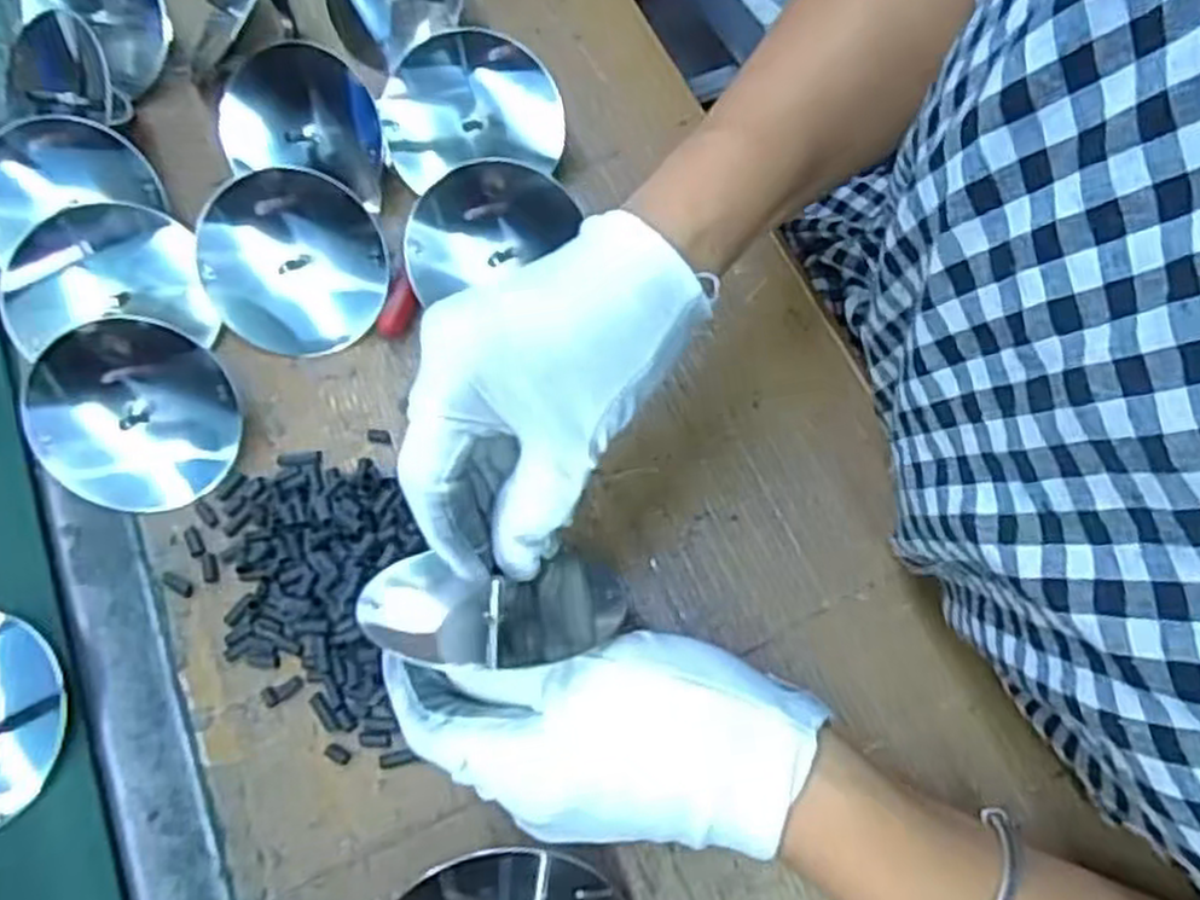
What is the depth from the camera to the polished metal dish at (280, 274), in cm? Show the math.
Opposite edges: (197, 262), (390, 262)
Actual span across the line of sight ~ 8.8 cm
Apparent span = 390 - 197 = 193 px
Focal length ~ 920 px
Depth = focal length * actual span / apparent span = 920 * 8.8 / 193 = 41.9 cm
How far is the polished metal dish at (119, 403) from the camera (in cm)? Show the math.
Opposite edges: (20, 415), (243, 415)
Actual span across the line of sight ~ 9.7 cm
Apparent span = 243 - 20 = 223 px
Depth = focal length * actual span / apparent span = 920 * 9.7 / 223 = 40.0 cm
